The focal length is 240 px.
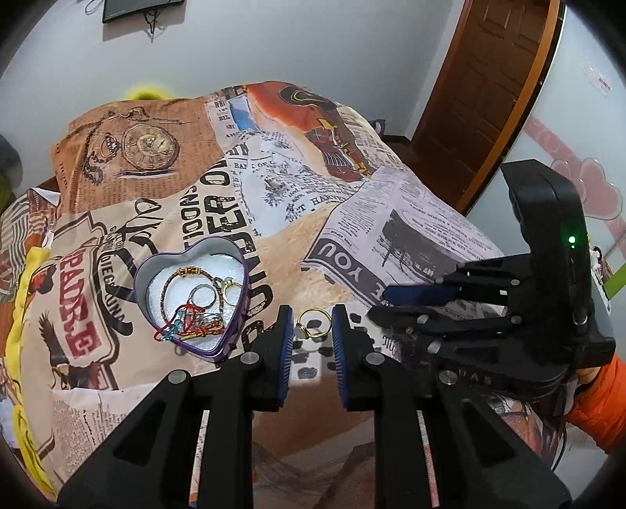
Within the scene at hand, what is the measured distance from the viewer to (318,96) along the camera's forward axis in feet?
1.89

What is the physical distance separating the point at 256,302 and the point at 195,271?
5.9 cm

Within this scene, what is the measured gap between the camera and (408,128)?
1.91 meters

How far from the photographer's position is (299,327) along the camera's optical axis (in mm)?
159

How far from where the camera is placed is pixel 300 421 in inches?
4.61

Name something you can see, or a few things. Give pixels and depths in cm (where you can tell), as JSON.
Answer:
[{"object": "purple heart-shaped tin", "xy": [195, 295], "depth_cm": 17.5}, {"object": "brown door", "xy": [481, 90], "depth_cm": 113.7}, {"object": "gold ring", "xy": [313, 323]}]

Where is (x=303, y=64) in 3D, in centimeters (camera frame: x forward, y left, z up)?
(108.8, 6.4, 109.6)

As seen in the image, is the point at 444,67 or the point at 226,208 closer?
the point at 226,208

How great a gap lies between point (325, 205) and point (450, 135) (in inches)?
75.31

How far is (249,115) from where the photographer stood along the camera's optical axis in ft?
1.76

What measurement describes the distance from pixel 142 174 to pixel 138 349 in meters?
0.33

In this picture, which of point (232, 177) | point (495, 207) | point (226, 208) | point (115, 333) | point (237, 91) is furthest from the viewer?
point (495, 207)

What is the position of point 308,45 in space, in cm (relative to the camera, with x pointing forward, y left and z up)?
(99.1, 3.2, 117.5)

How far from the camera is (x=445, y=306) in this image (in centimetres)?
19.7

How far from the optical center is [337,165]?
40.5cm

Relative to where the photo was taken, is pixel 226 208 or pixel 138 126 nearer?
pixel 226 208

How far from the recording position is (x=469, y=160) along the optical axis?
1.47 meters

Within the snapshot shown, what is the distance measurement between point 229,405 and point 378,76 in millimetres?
1900
